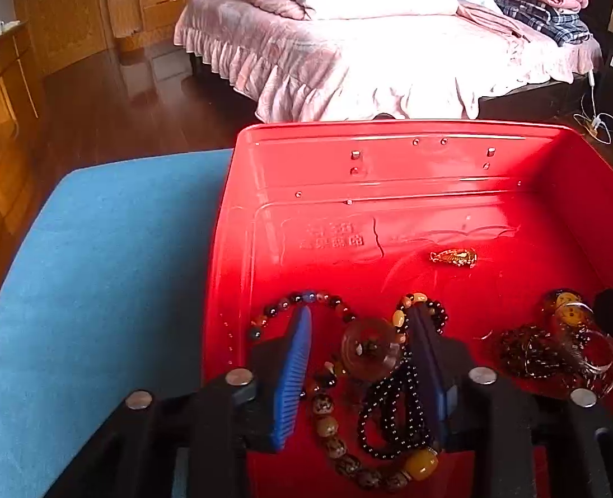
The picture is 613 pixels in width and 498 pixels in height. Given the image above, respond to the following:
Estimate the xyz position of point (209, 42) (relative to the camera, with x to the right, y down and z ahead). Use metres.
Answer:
(-0.468, -0.900, 1.296)

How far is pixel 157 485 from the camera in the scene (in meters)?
0.055

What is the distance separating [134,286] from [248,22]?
1088mm

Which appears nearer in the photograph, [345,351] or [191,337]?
[345,351]

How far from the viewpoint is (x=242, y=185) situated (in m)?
0.187

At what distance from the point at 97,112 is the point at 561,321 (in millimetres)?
2259

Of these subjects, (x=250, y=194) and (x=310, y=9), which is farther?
(x=310, y=9)

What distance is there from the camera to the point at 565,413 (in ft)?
0.182

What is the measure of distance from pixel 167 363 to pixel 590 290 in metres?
0.281

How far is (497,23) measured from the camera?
91.2 centimetres

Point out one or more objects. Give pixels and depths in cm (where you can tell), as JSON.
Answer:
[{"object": "red plastic bin", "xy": [303, 189], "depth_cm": 23.7}, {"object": "blue table cover", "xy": [96, 267], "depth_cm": 22.2}, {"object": "brown ring bangle", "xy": [368, 348]}, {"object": "small gold charm", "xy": [453, 257], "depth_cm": 20.5}]

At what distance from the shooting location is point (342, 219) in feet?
0.784

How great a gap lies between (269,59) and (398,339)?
94.9 cm

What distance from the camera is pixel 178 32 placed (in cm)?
175.9

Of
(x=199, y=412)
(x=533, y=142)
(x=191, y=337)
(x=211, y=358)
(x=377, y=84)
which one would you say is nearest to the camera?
(x=199, y=412)

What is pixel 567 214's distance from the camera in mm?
212

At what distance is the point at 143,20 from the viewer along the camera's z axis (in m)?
2.285

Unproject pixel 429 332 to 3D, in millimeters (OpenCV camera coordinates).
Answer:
(36, 25, 96)
